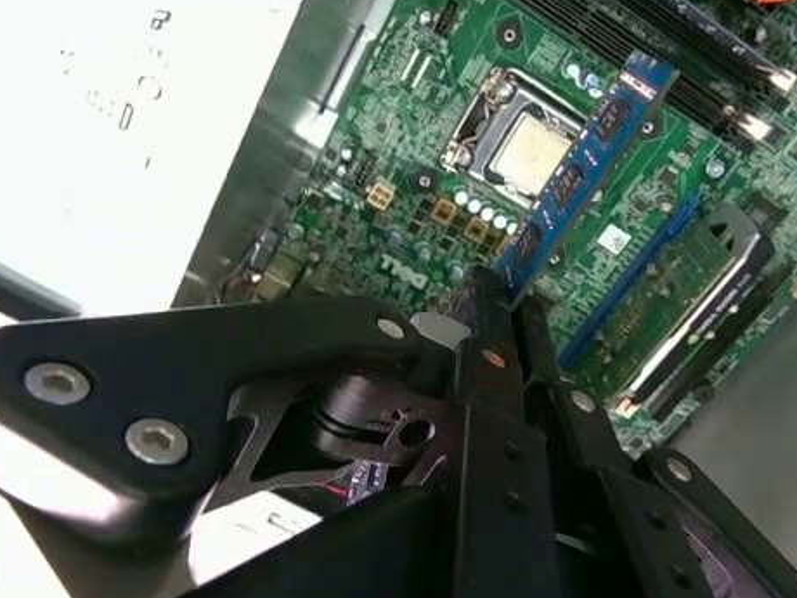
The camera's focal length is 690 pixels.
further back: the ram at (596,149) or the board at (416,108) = the board
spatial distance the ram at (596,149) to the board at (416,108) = 18.3 cm
